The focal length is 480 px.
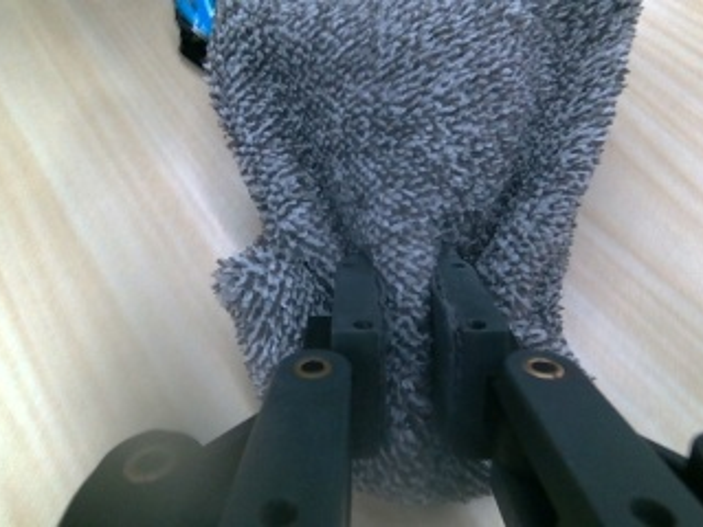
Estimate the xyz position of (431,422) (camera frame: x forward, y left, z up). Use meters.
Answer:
(0.081, -0.014, -0.027)

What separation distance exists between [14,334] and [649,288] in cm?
17.0

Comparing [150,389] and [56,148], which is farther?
[56,148]

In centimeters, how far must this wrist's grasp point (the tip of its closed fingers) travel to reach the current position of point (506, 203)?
3.4

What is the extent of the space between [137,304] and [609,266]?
0.423ft

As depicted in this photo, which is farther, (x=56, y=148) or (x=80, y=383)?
(x=56, y=148)

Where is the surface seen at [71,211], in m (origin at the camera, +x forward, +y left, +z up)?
(0.141, 0.082, 0.015)

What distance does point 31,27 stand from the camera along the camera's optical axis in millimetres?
171

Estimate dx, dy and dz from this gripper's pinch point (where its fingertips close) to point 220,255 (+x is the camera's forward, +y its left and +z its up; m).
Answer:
(0.022, 0.047, 0.009)

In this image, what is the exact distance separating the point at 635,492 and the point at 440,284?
0.041m

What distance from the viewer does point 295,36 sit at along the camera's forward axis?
9.0cm

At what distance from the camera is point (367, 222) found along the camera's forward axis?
87mm

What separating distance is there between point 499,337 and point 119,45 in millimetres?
167

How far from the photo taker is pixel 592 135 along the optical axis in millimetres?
92

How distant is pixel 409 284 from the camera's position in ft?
0.270

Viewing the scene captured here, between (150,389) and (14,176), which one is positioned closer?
(150,389)

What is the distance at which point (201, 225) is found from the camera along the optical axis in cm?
13.8

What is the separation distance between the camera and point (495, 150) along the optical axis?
88 millimetres

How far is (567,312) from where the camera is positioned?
0.409 feet

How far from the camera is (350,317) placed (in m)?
0.070

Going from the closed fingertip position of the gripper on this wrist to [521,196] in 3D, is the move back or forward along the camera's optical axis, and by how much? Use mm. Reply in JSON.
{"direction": "back", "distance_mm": 22}

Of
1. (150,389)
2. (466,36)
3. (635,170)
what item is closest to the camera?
(466,36)

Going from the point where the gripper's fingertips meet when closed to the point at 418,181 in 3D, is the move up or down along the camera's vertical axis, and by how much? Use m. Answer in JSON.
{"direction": "up", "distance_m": 0.021}

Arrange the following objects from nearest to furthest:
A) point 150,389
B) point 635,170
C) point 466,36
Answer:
1. point 466,36
2. point 150,389
3. point 635,170

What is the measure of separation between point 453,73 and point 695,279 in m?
0.093

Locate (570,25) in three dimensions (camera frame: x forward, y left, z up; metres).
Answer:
(0.095, -0.044, 0.048)

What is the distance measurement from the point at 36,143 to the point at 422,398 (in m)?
0.145
